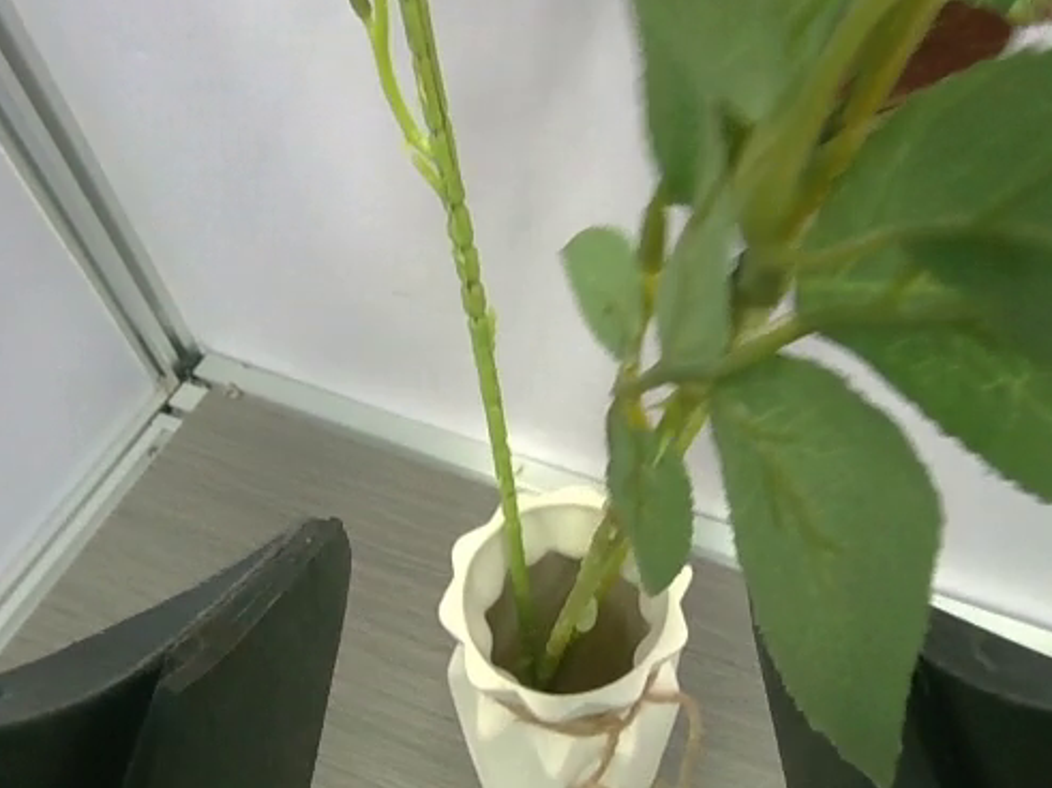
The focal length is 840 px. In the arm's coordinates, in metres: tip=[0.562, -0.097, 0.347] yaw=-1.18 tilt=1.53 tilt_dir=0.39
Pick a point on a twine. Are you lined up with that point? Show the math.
Twine: at (596, 720)
Where the gripper would land, going straight down: (548, 749)
Gap right in the image ≈ 0.014 m
Gap up in the image ≈ 0.005 m
Image right, in the arm's axes = (cos(yaw), sin(yaw)) = (cos(-1.18), sin(-1.18)) = (0.381, -0.925)
Image up, in the arm's axes = (-sin(yaw), cos(yaw)) = (0.925, 0.381)
Move = gap right × image right + gap up × image up = 0.014 × (0.381, -0.925) + 0.005 × (0.925, 0.381) = (0.010, -0.011) m
Goal = tip + move = (0.562, -0.097) + (0.010, -0.011) = (0.572, -0.108) m
Distance to move = √(0.010² + (-0.011)²) = 0.015 m
Lined up (within 0.02 m)? 0.015 < 0.02, so yes
